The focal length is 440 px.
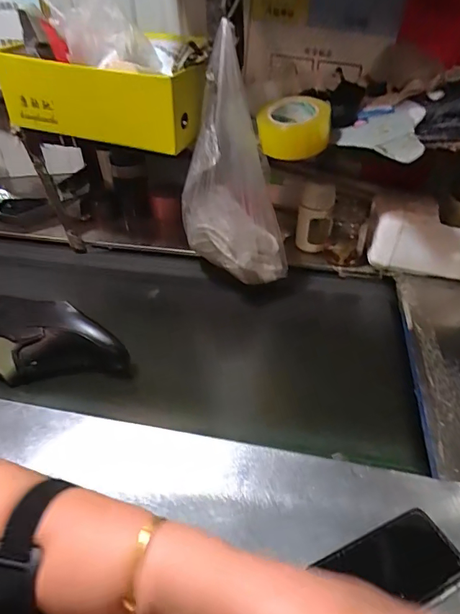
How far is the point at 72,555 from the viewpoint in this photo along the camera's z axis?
0.238m

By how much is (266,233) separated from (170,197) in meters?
0.352

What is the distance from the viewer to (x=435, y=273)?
90.3 centimetres

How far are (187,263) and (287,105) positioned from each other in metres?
0.384

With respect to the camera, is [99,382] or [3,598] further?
[99,382]

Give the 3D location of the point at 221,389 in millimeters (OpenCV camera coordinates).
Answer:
(-16, 155, 825)

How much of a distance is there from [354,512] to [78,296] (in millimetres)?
711

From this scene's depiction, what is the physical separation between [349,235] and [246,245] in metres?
0.278

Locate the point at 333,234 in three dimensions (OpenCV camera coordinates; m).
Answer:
(0.233, -0.163, 0.985)

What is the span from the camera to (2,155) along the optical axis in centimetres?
113.2

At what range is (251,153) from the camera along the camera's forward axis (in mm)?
766

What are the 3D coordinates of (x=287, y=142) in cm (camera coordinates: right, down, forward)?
(9.7, -27.8, 74.4)

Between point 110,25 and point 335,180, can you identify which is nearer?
point 110,25

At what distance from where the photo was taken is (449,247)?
875mm

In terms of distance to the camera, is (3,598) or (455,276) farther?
(455,276)

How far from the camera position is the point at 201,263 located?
97.3 centimetres

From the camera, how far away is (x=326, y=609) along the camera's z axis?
189 millimetres

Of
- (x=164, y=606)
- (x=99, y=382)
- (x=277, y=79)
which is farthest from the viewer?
(x=277, y=79)

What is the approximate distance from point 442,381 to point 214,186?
492mm

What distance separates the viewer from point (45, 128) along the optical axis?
78.6 cm

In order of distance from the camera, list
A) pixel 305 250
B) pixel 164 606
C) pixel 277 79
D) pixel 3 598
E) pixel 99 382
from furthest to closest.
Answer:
pixel 305 250
pixel 277 79
pixel 99 382
pixel 3 598
pixel 164 606

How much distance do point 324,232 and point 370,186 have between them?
0.468ft

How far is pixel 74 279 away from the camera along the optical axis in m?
0.943
